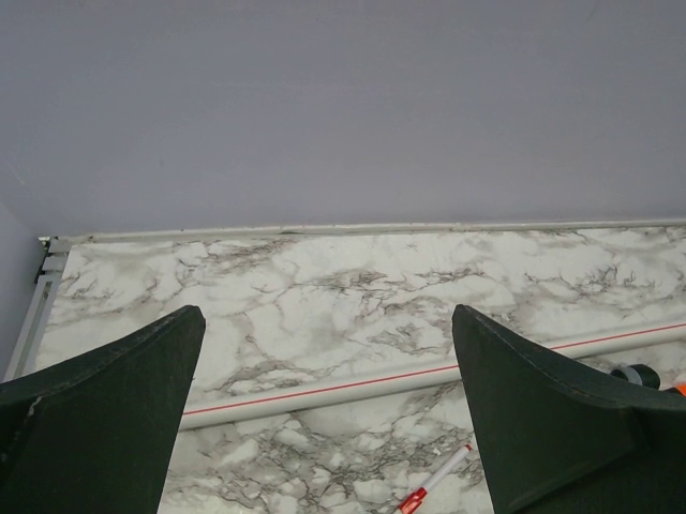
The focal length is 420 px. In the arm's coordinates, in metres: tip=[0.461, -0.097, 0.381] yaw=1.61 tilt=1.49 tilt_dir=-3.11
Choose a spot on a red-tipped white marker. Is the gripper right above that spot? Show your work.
Red-tipped white marker: pixel (436, 477)
Where the gripper would land: (312, 476)
Error right in the image ≈ 0.134 m
Error up in the image ≈ -0.001 m
Image right, in the arm's axes = (cos(yaw), sin(yaw)) = (cos(1.61), sin(1.61)) = (-0.039, 0.999)
Image up, in the arm's axes = (-sin(yaw), cos(yaw)) = (-0.999, -0.039)
Move = error right × image right + error up × image up = 0.134 × (-0.039, 0.999) + (-0.001) × (-0.999, -0.039) = (-0.004, 0.134) m
Goal = tip + move = (0.461, -0.097) + (-0.004, 0.134) = (0.457, 0.037) m
Length of the move = √((-0.004)² + 0.134²) = 0.134 m
Lined up (within 0.02 m)? 0.134 ≥ 0.02, so no
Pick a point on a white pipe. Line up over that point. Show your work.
White pipe: pixel (241, 407)
Where the gripper would land: (312, 476)
Error right in the image ≈ -0.081 m
Error up in the image ≈ 0.067 m
Image right, in the arm's axes = (cos(yaw), sin(yaw)) = (cos(1.61), sin(1.61)) = (-0.039, 0.999)
Image up, in the arm's axes = (-sin(yaw), cos(yaw)) = (-0.999, -0.039)
Move = error right × image right + error up × image up = -0.081 × (-0.039, 0.999) + 0.067 × (-0.999, -0.039) = (-0.064, -0.084) m
Goal = tip + move = (0.461, -0.097) + (-0.064, -0.084) = (0.397, -0.181) m
Length of the move = √((-0.064)² + (-0.084)²) = 0.106 m
Lined up to begin with (within 0.02 m)? 0.106 ≥ 0.02, so no
